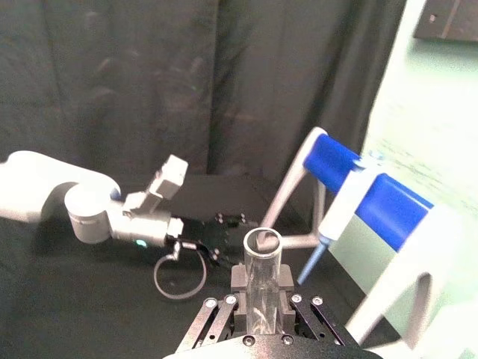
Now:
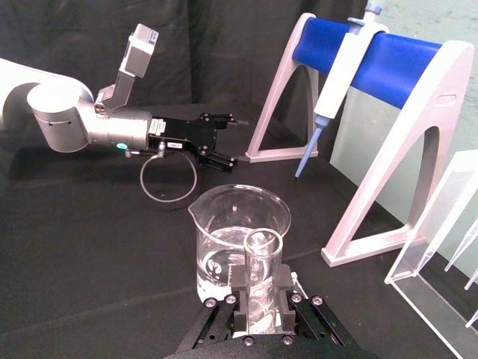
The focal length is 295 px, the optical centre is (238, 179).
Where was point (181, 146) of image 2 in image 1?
[194, 246]
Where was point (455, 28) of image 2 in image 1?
[454, 141]
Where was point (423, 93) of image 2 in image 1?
[417, 248]
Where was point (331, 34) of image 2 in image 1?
[340, 158]
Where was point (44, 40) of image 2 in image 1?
[81, 115]
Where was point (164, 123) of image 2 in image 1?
[182, 224]
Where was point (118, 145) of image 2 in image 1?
[137, 241]
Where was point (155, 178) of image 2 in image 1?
[166, 263]
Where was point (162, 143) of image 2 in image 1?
[178, 243]
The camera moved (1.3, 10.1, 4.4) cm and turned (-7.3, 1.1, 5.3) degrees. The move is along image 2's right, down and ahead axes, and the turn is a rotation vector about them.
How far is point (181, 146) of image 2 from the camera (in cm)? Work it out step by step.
In image 1: (194, 246)
Lens distortion: small
Corrected for the turn = (194, 246) rotated by (7.3, -1.1, -5.3) degrees = (194, 212)
Disparity in y = 212 - 146 = 66 px
Pixels from centre = 212 - 179 = 33 px
Depth = (focal length × move down - pixels from centre × move ahead) / disparity = (295 × 10.1 - 33 × 4.4) / 66 = (2979.5 - 145.2) / 66 = 2834.3 / 66 = 42.9 cm
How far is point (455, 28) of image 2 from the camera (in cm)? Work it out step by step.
In image 1: (454, 141)
Lens distortion: small
Corrected for the turn = (454, 141) rotated by (7.3, -1.1, -5.3) degrees = (445, 83)
Disparity in y = 83 - 28 = 55 px
Pixels from centre = 83 - 179 = -96 px
Depth = (focal length × move down - pixels from centre × move ahead) / disparity = (295 × 10.1 - (-96) × 4.4) / 55 = (2979.5 - (-422.4)) / 55 = 3401.9 / 55 = 61.9 cm
